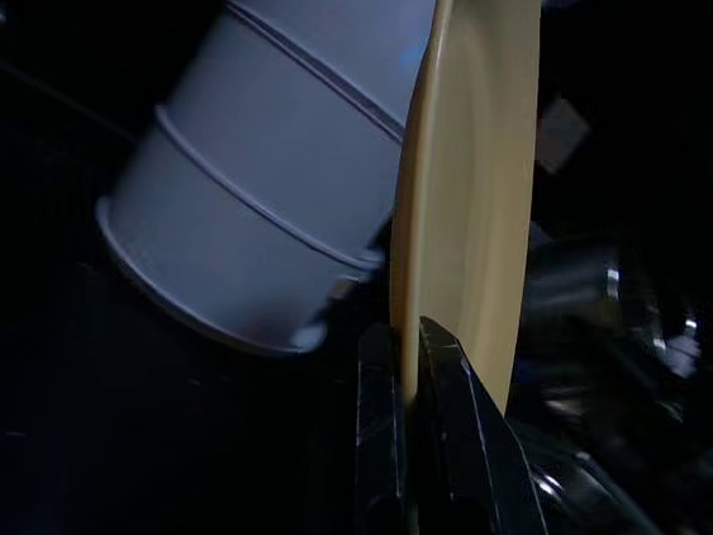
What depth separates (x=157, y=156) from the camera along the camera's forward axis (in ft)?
1.276

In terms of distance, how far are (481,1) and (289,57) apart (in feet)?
0.682

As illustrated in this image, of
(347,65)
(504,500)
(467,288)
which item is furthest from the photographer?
(347,65)

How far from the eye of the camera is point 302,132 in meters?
0.356

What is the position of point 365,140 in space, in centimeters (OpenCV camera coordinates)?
(0.6, -8.8, 36.1)

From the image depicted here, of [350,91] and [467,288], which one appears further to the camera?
[350,91]

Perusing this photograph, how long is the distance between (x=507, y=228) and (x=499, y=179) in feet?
0.071

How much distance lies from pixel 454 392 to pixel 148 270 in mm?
354

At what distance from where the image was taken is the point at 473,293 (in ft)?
0.685

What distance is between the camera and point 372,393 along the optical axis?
0.246 ft

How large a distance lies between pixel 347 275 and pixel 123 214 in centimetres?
17.9

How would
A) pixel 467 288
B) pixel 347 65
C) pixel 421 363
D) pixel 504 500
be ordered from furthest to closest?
pixel 347 65
pixel 467 288
pixel 421 363
pixel 504 500

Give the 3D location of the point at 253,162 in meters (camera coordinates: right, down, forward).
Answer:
(-0.072, -0.073, 0.363)

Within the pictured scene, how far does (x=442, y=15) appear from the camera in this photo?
0.089 m

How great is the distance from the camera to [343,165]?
0.366m

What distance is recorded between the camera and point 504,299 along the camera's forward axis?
0.224 m

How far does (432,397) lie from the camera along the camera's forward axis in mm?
77

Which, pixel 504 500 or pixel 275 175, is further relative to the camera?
pixel 275 175

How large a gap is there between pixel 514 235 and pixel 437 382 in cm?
15.9

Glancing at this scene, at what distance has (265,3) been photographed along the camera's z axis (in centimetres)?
35.6

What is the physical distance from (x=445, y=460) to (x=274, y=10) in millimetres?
354

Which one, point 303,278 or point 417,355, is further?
point 303,278

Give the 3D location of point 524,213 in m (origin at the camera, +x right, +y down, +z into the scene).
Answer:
(0.074, -0.024, 0.227)
